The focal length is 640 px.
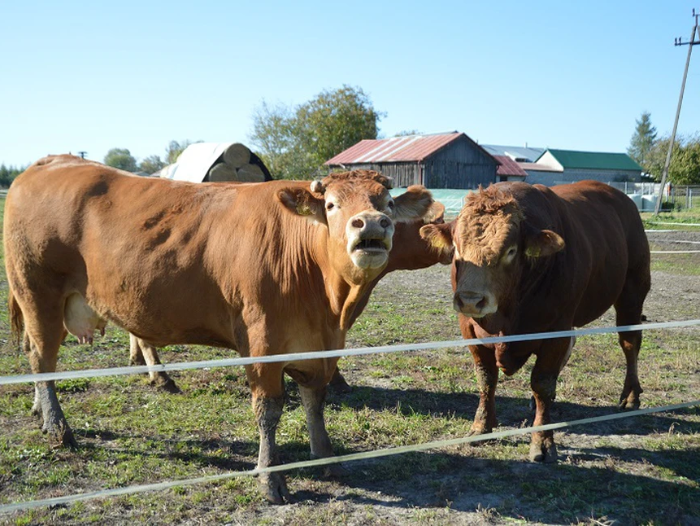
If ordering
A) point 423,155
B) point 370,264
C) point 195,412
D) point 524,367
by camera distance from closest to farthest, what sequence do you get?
point 370,264 < point 195,412 < point 524,367 < point 423,155

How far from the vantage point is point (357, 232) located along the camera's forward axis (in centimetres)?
382

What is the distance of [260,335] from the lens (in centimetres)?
438

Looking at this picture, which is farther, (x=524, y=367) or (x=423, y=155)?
(x=423, y=155)

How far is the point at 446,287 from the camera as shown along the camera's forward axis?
12.8 metres

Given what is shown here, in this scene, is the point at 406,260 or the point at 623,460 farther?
the point at 406,260

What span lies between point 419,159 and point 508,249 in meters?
35.5

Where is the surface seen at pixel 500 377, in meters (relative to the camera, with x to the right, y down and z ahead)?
(1.63, 1.24, 6.96)

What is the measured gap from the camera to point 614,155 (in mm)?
73609

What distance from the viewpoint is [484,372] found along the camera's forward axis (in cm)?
523

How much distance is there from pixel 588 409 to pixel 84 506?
14.4 feet

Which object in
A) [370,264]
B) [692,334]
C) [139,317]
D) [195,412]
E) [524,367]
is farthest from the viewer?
[692,334]

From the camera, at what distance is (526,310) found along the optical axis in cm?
500

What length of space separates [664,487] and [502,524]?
1.33 m

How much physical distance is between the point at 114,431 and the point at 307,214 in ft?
8.61

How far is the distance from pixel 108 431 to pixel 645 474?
422 centimetres

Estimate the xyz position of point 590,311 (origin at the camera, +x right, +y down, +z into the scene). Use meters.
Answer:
(2.20, 0.44, 5.87)

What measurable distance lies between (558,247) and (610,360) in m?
3.69

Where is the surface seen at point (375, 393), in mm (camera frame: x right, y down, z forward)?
(252, 1302, 6410)

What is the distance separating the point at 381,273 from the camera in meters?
4.82

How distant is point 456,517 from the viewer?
13.2 feet

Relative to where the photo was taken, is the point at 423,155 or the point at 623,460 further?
the point at 423,155

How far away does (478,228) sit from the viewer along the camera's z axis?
14.8 ft
